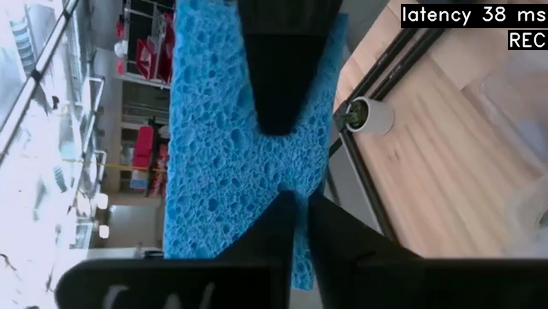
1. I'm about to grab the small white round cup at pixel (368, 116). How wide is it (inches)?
around 2.9 in
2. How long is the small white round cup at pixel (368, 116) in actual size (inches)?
around 4.1 in
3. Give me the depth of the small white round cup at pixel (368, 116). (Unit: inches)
around 22.4 in
